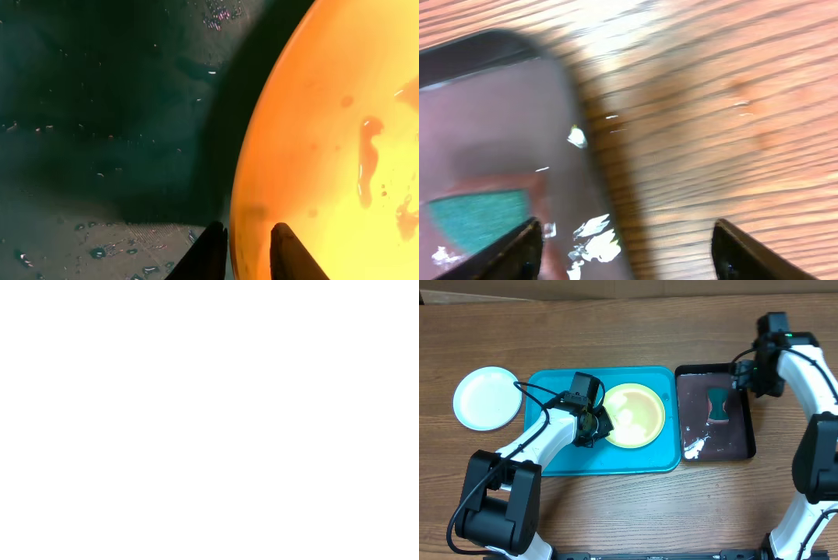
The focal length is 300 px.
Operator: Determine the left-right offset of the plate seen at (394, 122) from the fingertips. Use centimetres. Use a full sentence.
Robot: Centering the tool tip on the plate seen at (394, 122) calls for a sideways translation of 5.7 centimetres right.
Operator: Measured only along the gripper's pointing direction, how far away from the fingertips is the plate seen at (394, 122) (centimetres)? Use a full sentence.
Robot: Along the gripper's pointing direction, the plate seen at (394, 122) lies ahead of the fingertips by 3.5 centimetres.
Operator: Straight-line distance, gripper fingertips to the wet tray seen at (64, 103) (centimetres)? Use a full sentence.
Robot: The straight-line distance between the gripper tips and the wet tray seen at (64, 103) is 6.5 centimetres.
